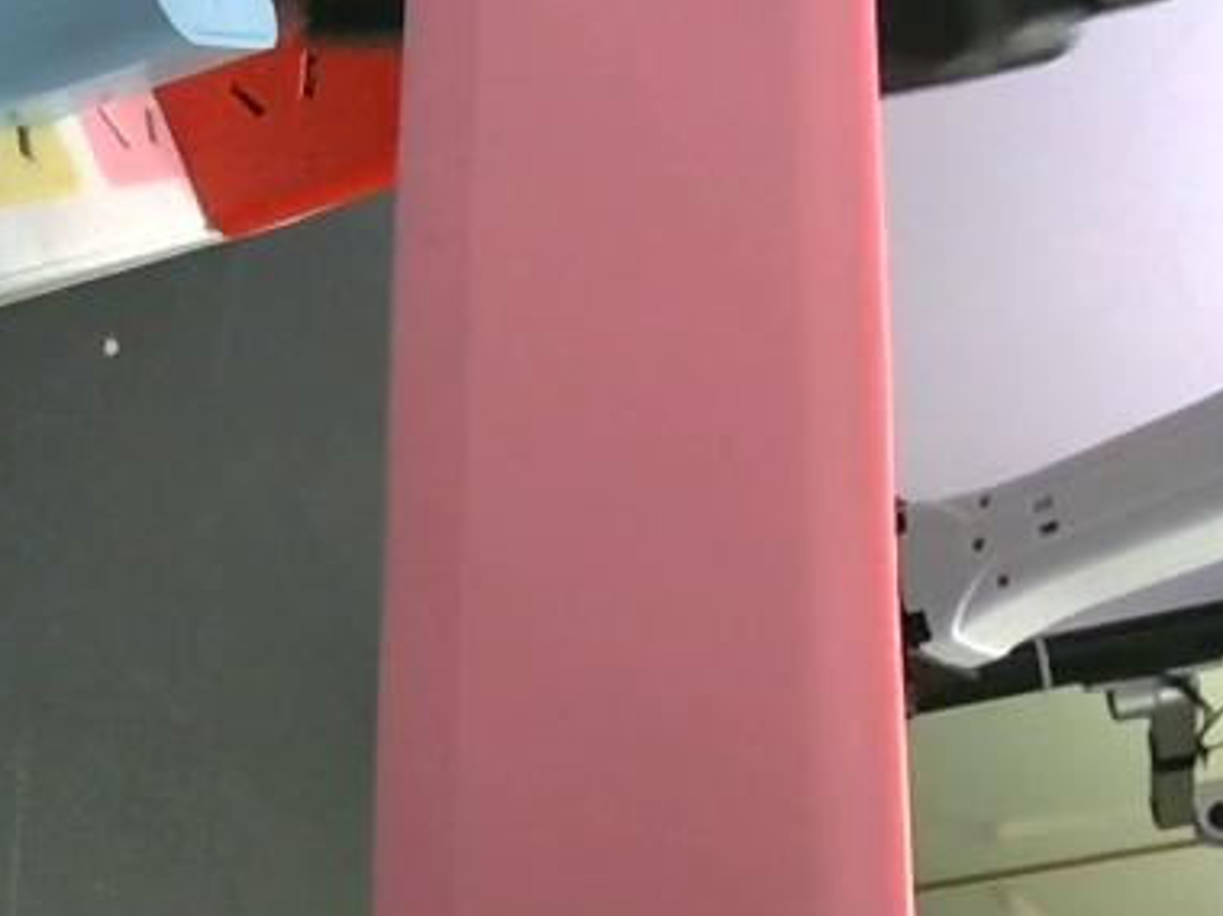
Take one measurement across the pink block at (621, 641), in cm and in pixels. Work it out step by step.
Physical span ≈ 2.9 cm
Edges: (388, 641), (895, 641)
Span in the image = 895 - 388 = 507 px
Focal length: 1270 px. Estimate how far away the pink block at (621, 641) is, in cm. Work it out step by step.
Distance from the camera = focal length × physical span / span in the image = 1270 × 2.9 / 507 = 7.3 cm
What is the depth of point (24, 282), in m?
0.196
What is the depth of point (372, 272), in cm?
41.2
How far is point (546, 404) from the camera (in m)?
0.073
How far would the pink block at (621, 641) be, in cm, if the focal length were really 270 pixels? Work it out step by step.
Distance from the camera = focal length × physical span / span in the image = 270 × 2.9 / 507 = 1.5 cm
